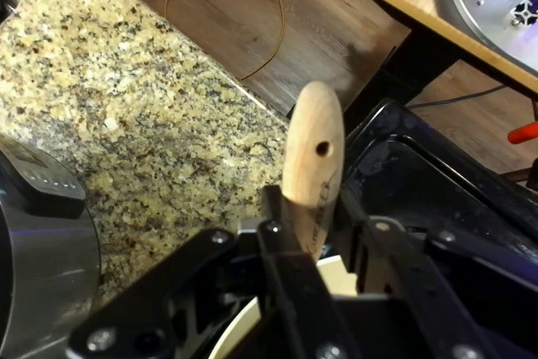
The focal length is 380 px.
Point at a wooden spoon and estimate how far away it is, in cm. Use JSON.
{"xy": [307, 167], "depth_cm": 14.6}
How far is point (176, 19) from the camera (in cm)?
136.1
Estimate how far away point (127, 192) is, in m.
0.417
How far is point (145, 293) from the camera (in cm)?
9.5
